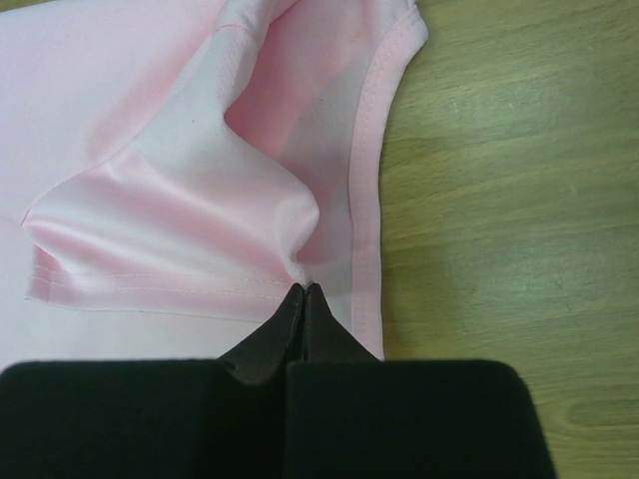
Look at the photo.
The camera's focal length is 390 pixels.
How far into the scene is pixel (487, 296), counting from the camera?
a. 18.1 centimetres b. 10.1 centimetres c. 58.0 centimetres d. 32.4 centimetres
a.
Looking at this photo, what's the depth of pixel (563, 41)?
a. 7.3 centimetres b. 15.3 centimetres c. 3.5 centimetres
b.
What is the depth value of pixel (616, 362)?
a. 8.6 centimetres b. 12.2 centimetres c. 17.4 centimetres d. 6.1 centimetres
c.
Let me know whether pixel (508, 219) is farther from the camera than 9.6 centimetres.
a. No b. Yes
b.
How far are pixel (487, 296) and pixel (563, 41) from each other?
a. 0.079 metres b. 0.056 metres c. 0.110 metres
c.
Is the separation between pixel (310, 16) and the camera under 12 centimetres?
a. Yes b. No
b.
